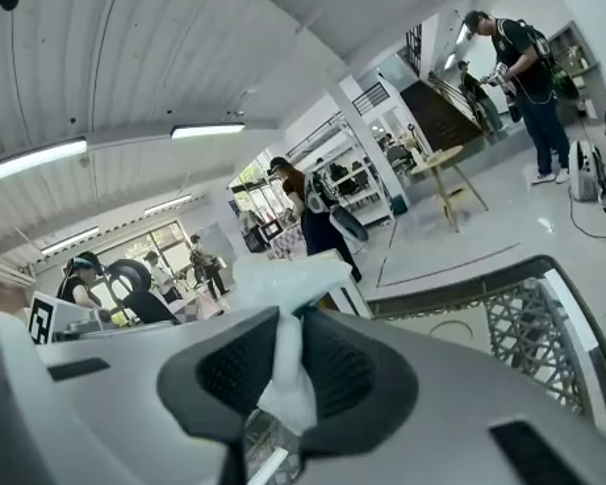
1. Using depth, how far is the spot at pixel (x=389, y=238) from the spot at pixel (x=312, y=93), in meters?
approximately 3.041 meters
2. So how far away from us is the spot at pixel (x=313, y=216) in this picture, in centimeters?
approximately 180.0 centimeters
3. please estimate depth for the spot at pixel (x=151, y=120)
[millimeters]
approximately 1808 millimeters
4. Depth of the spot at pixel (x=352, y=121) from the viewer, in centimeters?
approximately 302.1 centimeters
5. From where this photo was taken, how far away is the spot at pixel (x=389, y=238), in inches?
approximately 100.5 inches
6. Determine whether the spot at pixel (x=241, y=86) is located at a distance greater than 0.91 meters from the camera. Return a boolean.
true
